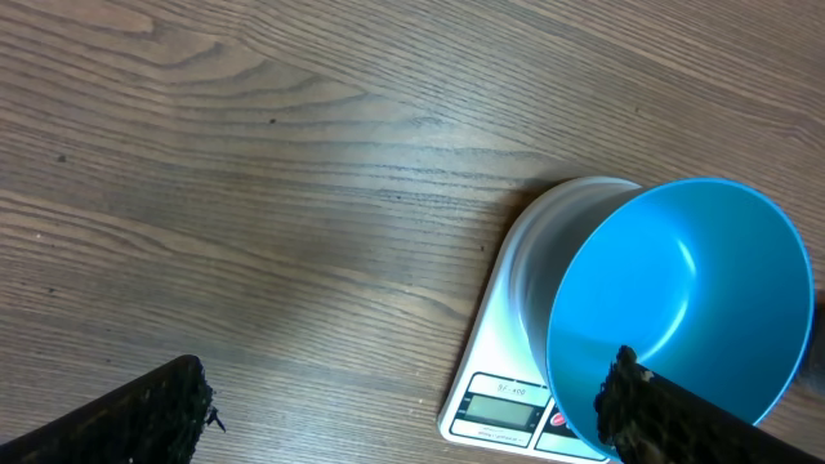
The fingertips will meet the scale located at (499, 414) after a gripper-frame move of 65 mm right, 186 mm down and 149 mm forward.
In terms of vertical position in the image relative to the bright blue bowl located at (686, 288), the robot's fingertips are further down.
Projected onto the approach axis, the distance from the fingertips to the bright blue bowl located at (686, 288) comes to 176 mm.
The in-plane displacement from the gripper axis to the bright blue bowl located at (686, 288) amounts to 193 mm right and 92 mm down.
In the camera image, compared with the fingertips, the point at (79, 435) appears lower.
